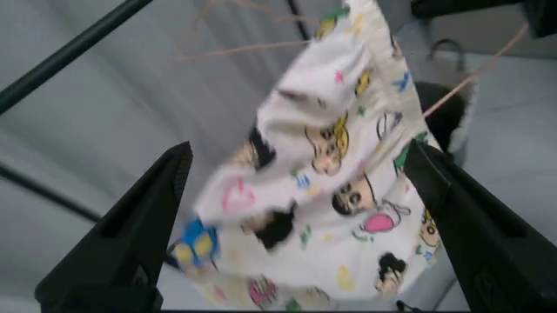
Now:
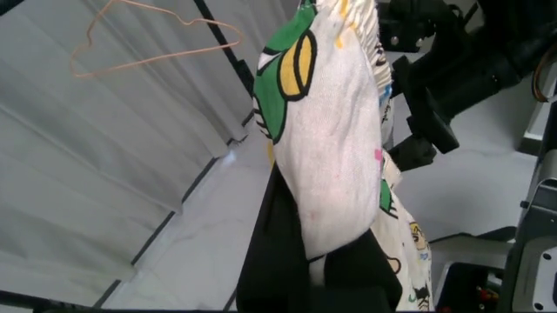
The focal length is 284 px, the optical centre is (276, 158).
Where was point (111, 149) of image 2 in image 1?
[194, 127]
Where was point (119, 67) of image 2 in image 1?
[211, 56]
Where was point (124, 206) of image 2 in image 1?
[197, 179]
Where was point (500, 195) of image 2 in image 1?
out of view
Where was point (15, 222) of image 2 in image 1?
[116, 176]
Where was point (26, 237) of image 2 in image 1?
[122, 191]
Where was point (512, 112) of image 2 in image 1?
out of view
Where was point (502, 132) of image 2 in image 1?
out of view
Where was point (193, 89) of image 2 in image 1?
[271, 82]
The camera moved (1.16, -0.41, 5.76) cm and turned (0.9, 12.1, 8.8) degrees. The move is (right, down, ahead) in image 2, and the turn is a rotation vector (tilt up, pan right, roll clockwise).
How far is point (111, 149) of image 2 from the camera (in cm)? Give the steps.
In image 1: (194, 127)
Lens distortion: small
Without the rotation = (194, 127) rotated by (-0.9, -12.1, -8.8) degrees = (120, 148)
Disparity in x = 120 − 111 = 9 px, too small to triangulate
Depth by eye ≈ 122.1 cm
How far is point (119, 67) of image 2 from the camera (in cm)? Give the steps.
In image 1: (211, 56)
Lens distortion: small
Without the rotation = (211, 56) rotated by (-0.9, -12.1, -8.8) degrees = (128, 70)
Disparity in x = 128 − 119 = 9 px, too small to triangulate
Depth by eye ≈ 114.5 cm
